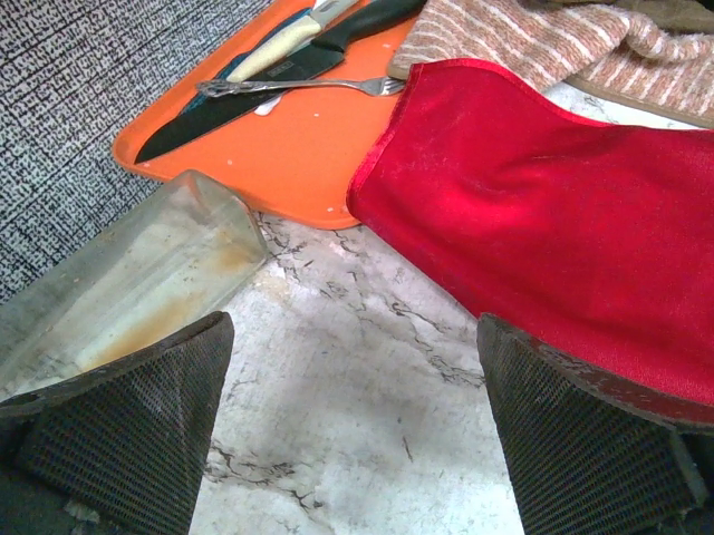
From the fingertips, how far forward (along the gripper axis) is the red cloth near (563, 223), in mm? 81 millimeters
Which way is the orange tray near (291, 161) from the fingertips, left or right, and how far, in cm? left 3.9 centimeters
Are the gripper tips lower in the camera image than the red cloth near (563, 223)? yes
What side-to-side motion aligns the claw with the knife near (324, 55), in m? left 0.022 meters
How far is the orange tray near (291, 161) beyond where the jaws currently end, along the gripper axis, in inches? 6.8 inches
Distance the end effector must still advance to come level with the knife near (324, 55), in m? 0.303 meters
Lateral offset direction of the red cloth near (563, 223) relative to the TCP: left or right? right
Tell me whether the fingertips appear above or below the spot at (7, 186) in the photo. below
